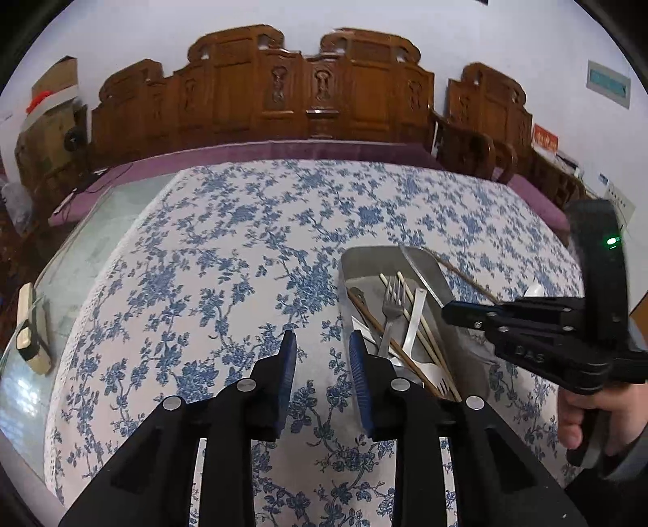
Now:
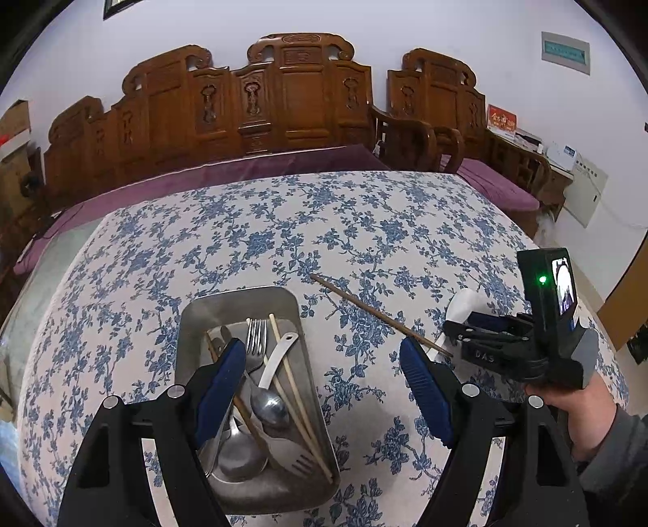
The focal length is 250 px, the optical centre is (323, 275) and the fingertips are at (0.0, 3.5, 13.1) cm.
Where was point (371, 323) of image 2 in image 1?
[470, 290]
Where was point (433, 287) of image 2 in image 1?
[505, 272]
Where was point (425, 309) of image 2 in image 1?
[502, 286]
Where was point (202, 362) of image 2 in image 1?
[347, 307]
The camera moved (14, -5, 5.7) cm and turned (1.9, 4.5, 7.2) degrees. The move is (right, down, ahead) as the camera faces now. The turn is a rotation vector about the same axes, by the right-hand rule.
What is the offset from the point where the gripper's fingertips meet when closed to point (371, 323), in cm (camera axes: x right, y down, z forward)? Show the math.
Match in image 1: (470, 290)
Lens distortion: too large to triangulate
Estimated depth ≈ 28.8 cm
Right of the camera ≈ 5.7 cm
Down from the camera ≈ 5.6 cm
From the fingertips = (right, down, depth) − fingertips = (5.7, 5.6, 28.8) − (0.0, 3.5, 13.1) = (5.7, 2.1, 15.7) cm
Between the fingers? no
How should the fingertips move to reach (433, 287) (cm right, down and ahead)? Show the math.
Match in image 1: (505, 272)
Lens distortion: too large to triangulate
Estimated depth ≈ 32.9 cm
Right of the camera ≈ 15.5 cm
Down from the camera ≈ 1.7 cm
From the fingertips = (right, down, depth) − fingertips = (15.5, 1.7, 32.9) − (0.0, 3.5, 13.1) = (15.5, -1.8, 19.8) cm
Between the fingers? no
